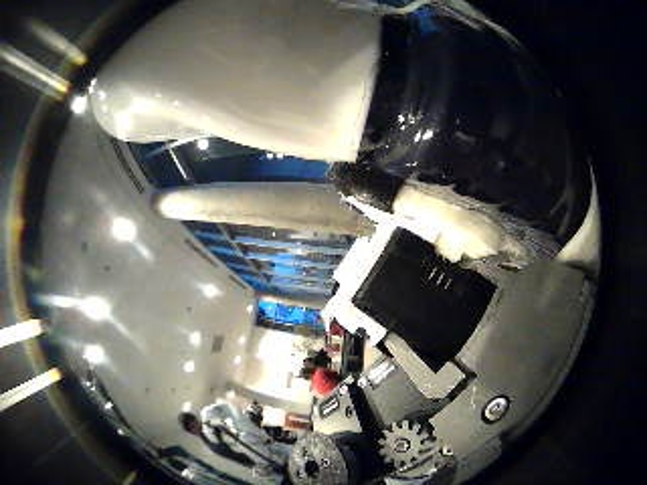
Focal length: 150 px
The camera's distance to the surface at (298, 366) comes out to 4.7 m.
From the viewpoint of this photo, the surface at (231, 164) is 2.8 m away.
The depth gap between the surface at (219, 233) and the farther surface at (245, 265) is 1.2 m.
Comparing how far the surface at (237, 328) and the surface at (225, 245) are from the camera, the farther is the surface at (237, 328).
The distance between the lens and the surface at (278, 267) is 4.8 m.
